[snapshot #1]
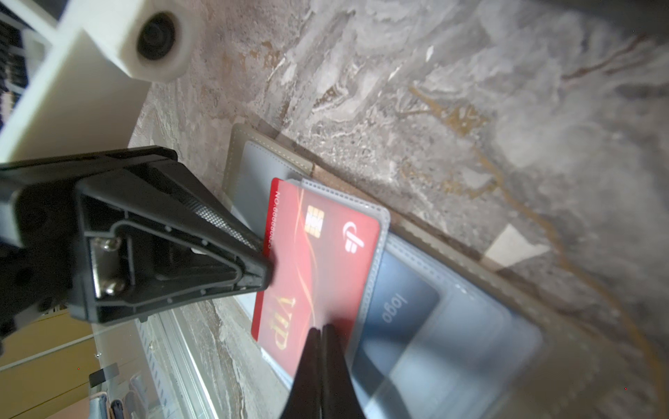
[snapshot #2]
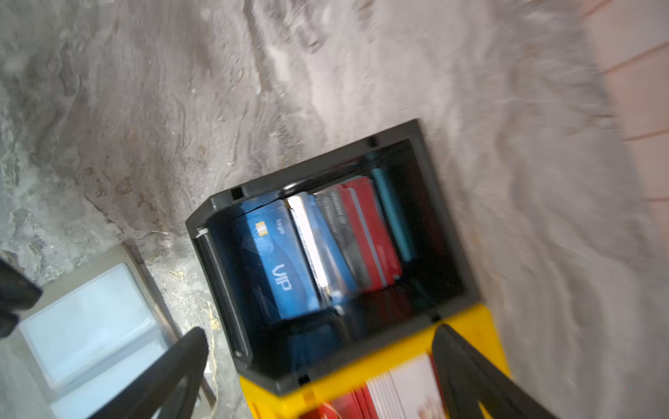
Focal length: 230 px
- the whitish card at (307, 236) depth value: 204mm.
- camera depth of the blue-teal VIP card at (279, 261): 205mm.
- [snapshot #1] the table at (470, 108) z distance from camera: 69mm.
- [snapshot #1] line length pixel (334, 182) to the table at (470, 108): 51mm.
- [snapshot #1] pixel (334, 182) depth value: 98mm.
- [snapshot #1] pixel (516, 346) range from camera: 60mm.
